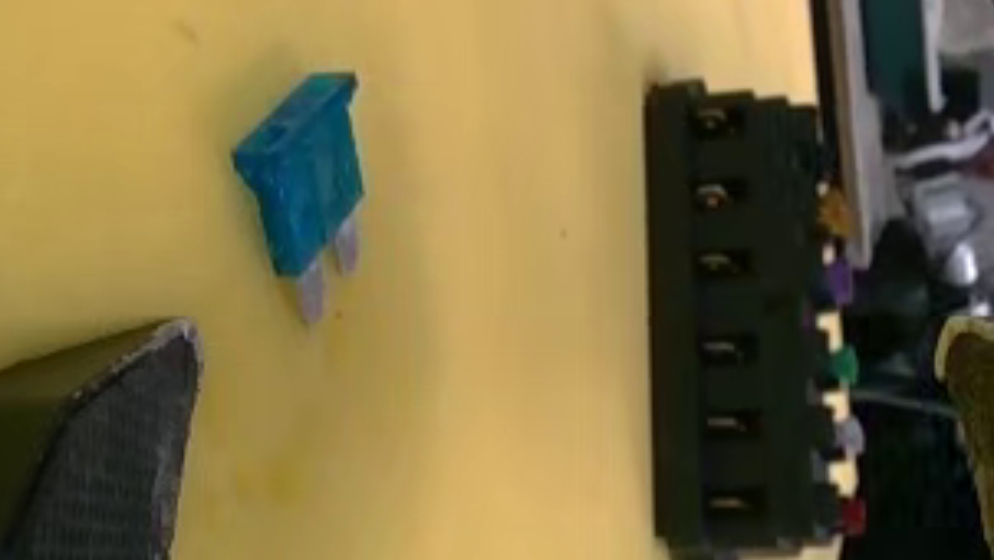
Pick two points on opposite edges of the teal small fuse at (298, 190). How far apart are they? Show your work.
Real size ≈ 2.1 cm
Edge pixels: (295, 91), (303, 318)
Apparent size = √((303 - 295)² + (318 - 91)²) = 227 px
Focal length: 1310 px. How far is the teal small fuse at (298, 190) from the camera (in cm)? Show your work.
Depth = focal length · real size / apparent size = 1310 · 2.1 / 227 = 12.1 cm
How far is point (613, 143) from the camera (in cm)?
26.5
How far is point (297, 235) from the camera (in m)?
0.117
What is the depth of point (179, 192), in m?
0.107
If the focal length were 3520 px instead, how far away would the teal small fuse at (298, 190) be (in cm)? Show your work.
Depth = focal length · real size / apparent size = 3520 · 2.1 / 227 = 32.6 cm
